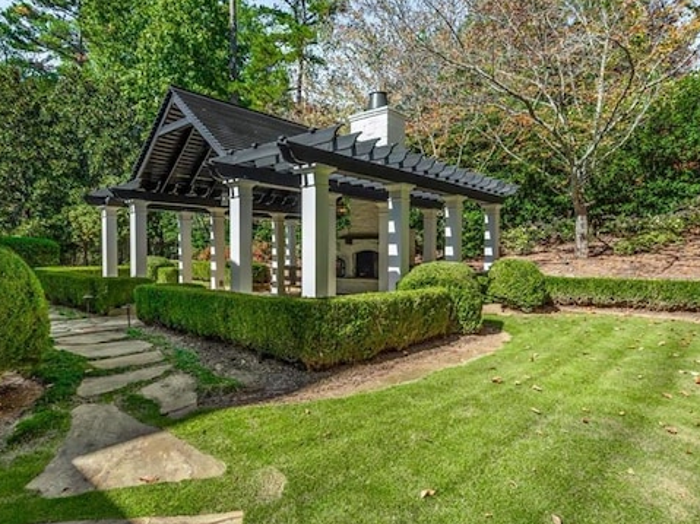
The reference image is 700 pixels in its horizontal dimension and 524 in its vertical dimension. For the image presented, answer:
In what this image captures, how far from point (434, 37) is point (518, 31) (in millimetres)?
3093

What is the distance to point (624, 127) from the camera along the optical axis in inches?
556

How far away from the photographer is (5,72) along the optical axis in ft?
63.2

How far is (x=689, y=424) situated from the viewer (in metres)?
4.19

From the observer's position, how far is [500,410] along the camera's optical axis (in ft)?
14.1

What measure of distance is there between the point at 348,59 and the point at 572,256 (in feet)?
40.8

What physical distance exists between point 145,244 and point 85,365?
6.63 m

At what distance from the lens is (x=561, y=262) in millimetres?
13828

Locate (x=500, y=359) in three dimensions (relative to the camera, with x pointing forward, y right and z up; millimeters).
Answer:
(6272, 2153, -1405)

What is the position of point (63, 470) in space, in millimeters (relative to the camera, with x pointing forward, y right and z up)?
(3106, -2085, -1519)

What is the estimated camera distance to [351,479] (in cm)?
303

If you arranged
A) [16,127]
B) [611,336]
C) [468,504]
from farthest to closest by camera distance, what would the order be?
[16,127] → [611,336] → [468,504]

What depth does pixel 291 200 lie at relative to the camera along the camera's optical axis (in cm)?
1453

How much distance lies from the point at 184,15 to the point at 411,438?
74.2 ft

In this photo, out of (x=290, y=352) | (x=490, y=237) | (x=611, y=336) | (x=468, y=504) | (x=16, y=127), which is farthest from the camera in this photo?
(x=16, y=127)

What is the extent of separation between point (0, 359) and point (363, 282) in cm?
1089

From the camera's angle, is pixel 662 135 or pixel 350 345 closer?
pixel 350 345

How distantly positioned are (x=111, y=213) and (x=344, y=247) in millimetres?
7342

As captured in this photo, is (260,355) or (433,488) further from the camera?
(260,355)

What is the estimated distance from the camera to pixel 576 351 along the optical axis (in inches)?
268

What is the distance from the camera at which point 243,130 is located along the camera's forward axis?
9079mm

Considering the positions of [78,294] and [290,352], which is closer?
[290,352]

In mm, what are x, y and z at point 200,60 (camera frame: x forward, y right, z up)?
(20855, -7251, 9785)
